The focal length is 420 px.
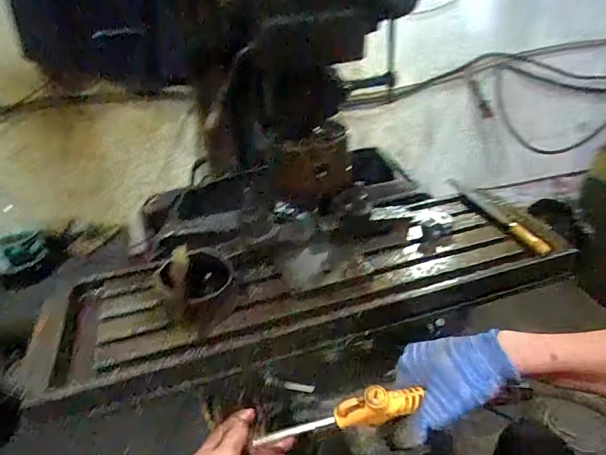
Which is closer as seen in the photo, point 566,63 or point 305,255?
point 305,255

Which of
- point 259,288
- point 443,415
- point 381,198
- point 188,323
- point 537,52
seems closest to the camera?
point 443,415

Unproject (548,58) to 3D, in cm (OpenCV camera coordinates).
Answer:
(117.1, -80.7, 200.4)

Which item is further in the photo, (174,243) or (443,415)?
(174,243)

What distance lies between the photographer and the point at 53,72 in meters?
1.406

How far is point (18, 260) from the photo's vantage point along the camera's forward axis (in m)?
1.350

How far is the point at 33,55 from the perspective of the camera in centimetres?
134.4

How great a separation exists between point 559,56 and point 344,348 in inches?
82.44

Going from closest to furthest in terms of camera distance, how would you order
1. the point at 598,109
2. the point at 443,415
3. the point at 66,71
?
the point at 443,415, the point at 66,71, the point at 598,109

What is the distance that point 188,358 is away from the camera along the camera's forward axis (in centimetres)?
54.9

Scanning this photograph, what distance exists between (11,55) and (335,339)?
4.665 ft

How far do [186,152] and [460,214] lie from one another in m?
1.254

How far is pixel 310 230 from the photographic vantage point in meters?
0.670

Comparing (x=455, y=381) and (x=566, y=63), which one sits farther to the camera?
(x=566, y=63)

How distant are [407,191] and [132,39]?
0.997 m

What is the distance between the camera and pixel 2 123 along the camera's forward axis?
4.935ft

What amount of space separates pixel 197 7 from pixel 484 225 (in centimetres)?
58.0

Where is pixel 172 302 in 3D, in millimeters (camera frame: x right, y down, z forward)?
(-177, 101, 569)

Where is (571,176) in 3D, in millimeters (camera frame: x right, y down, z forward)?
(1548, -294, 2417)

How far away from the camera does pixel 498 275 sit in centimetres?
64.5

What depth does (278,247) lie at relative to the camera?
0.656 meters

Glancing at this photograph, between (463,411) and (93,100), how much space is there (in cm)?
160.8

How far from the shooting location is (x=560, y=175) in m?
2.404
